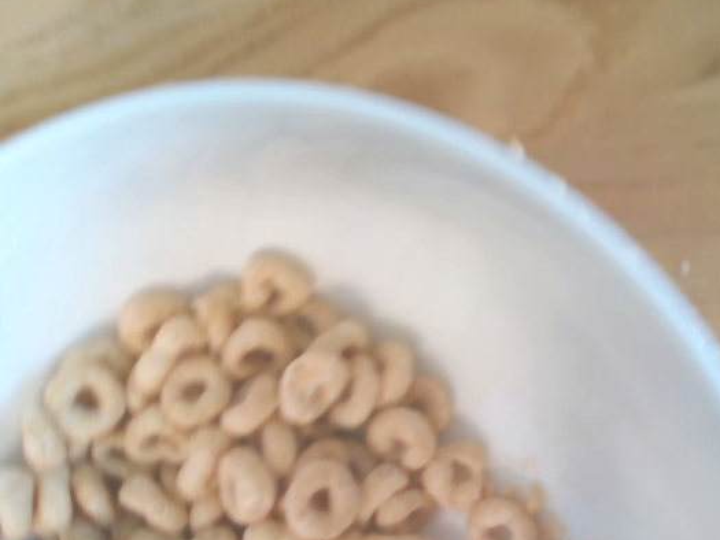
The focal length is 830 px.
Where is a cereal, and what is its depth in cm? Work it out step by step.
Location: (274, 446)
Endpoints: (279, 422), (279, 474)
Size in pixels = 474 − 422 = 52 px
Physical size ≈ 1.0 cm
Distance from the camera = focal length × physical size ÷ size in pixels = 830 × 1.0 ÷ 52 = 16.0 cm
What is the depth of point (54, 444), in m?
0.171
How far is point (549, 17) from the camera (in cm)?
17.1
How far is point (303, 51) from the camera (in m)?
0.180
